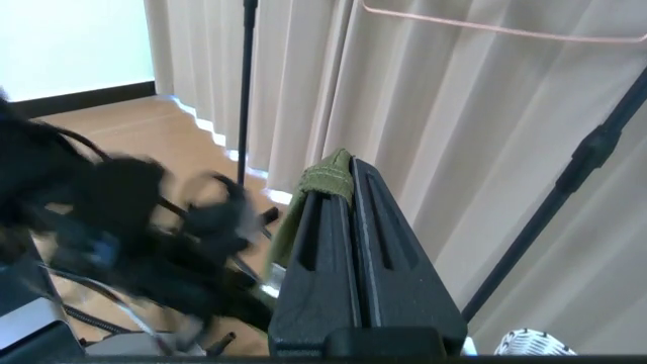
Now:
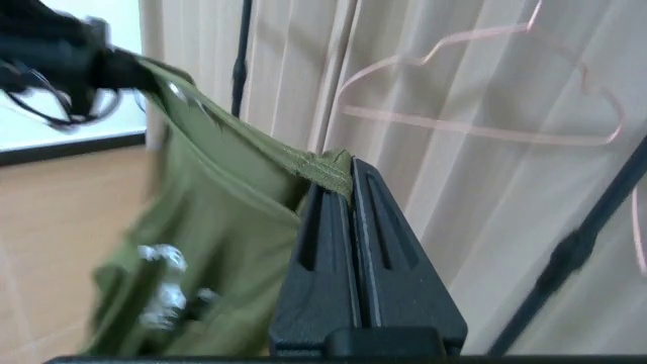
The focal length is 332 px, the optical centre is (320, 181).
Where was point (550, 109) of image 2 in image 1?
[580, 15]
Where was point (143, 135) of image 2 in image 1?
[152, 84]
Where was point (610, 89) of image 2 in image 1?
out of view
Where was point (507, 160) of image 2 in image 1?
[530, 75]
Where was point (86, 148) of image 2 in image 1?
[98, 97]
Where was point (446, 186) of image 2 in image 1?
[464, 109]
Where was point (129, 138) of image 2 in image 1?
[139, 87]
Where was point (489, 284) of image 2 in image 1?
[505, 206]
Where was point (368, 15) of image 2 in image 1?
out of view
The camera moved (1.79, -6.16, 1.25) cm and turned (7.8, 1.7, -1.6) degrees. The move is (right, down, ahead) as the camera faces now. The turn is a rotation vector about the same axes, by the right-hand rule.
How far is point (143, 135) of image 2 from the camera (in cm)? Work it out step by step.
Match in image 1: (152, 84)
Lens distortion: small
Without the rotation = (152, 84) rotated by (-7.8, -1.7, 1.6) degrees = (147, 126)
Shift in y = 126 − 135 = -9 px, too small to triangulate
Estimated depth ≈ 186.0 cm
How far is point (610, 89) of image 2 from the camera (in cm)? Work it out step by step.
Match in image 1: out of view, so can't triangulate
Estimated depth ≈ 53.1 cm
